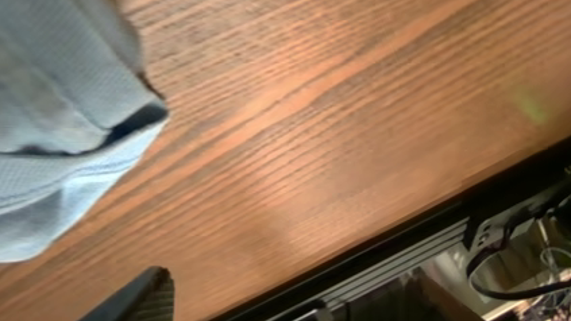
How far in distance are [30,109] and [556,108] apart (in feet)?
1.005

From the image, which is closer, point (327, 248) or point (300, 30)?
point (300, 30)

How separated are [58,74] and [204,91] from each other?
0.212 feet

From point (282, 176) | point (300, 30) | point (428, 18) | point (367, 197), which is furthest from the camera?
point (367, 197)

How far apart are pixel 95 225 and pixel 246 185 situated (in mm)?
69

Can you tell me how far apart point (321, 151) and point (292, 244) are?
0.315 feet

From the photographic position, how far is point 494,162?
317mm

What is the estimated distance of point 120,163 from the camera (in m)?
0.140

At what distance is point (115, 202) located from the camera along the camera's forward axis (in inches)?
7.31

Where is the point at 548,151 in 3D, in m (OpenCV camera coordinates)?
(0.204, -0.007, 0.335)

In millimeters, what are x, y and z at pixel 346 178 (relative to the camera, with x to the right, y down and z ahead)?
(34, 10, 249)

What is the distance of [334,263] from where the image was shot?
340 mm

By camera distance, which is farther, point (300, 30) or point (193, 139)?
point (193, 139)

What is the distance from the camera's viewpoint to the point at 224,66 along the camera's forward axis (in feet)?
0.494

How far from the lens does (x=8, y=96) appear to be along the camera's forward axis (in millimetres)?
92

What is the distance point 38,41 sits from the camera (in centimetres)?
8.8

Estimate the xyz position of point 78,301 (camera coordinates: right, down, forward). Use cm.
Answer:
(-11.1, 7.6, 24.0)

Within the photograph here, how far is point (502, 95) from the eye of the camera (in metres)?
0.244

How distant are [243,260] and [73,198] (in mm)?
159

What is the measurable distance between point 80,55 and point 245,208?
145 mm

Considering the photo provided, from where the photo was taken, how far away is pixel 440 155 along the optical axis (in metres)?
0.273

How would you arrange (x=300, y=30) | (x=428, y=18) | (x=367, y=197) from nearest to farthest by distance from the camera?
(x=300, y=30), (x=428, y=18), (x=367, y=197)

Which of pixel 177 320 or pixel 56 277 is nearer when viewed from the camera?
pixel 56 277
